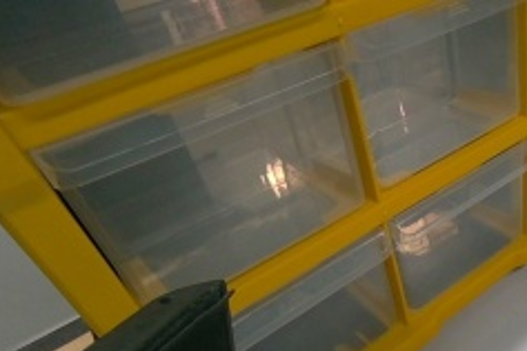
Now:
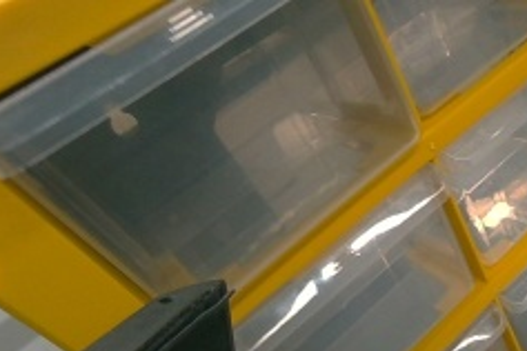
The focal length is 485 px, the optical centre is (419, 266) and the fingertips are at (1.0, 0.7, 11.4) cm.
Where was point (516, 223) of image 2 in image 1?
[419, 159]
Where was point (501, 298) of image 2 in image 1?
[390, 225]
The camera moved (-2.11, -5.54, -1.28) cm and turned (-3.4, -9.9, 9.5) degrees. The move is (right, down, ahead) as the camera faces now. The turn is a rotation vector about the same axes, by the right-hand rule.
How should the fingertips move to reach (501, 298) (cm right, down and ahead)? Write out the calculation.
Match in image 1: (390, 225)
Lens distortion: small
Corrected for the turn = (390, 225) rotated by (3.4, 9.9, -9.5) degrees = (465, 194)
Disparity in y = 194 − 298 = -104 px
Pixels from centre = 194 − 266 = -72 px
Depth = (focal length × move down − pixels from centre × move ahead) ÷ disparity = (485 × (-5.54) − (-72) × (-1.28)) ÷ (-104) = (-2686.9 − 92.16) ÷ (-104) = -2779.06 ÷ (-104) = 26.7 cm
Right of the camera = (x − centre x) × depth ÷ focal length = (501 − 419) × 26.7 ÷ 485 = 4.5 cm
Down from the camera = (y − centre y) × depth ÷ focal length = (298 − 266) × 26.7 ÷ 485 = 1.8 cm
From the fingertips = (right, down, depth) − fingertips = (4.5, 1.8, 26.7) − (1.0, 0.7, 11.4) = (3.5, 1.1, 15.3) cm
Is that point where the fingertips would close? no
